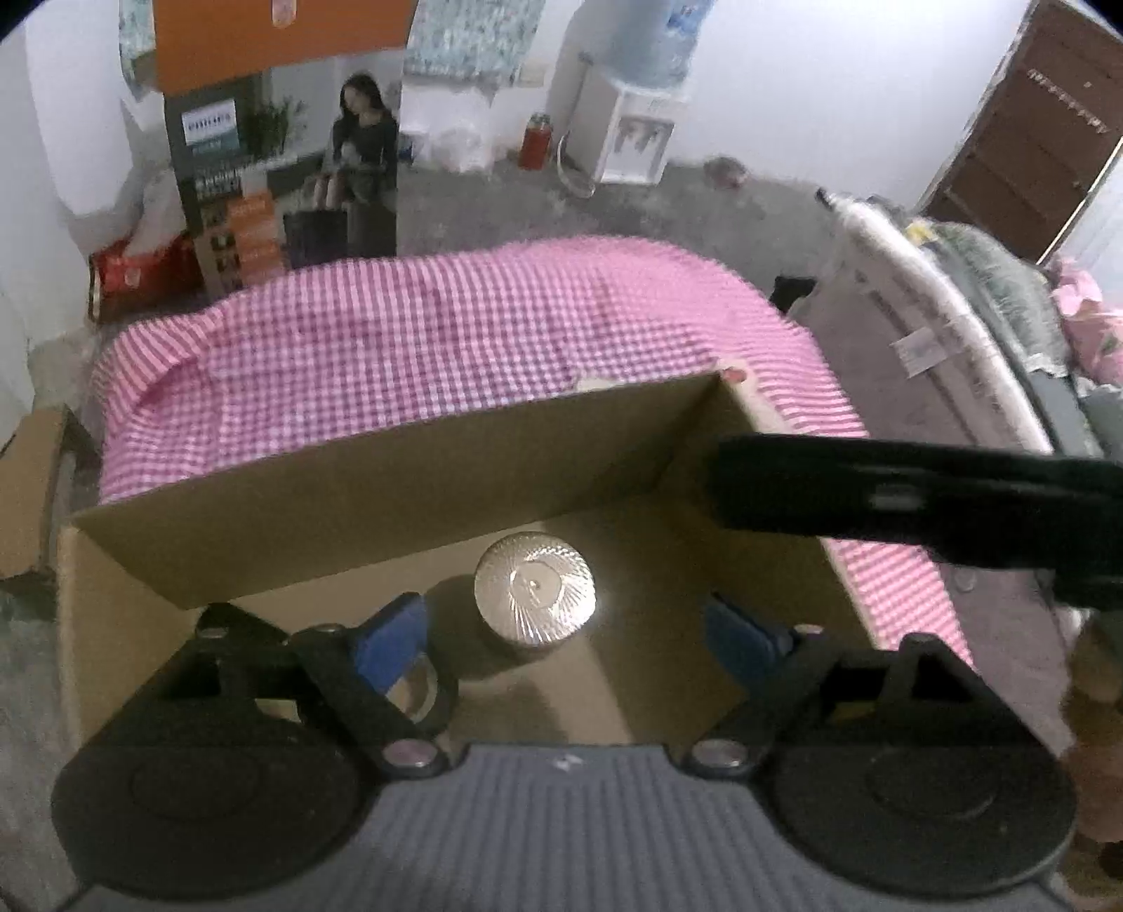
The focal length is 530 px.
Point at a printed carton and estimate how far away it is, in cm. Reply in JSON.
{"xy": [281, 176], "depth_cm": 77.4}
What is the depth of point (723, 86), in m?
1.466
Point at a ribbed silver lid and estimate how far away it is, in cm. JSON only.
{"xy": [535, 597], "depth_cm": 23.9}
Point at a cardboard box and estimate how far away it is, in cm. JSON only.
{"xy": [366, 506], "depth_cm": 22.9}
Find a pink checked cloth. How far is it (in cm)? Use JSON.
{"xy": [457, 337], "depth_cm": 37.5}
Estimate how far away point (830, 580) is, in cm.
21.2
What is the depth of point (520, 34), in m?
1.171
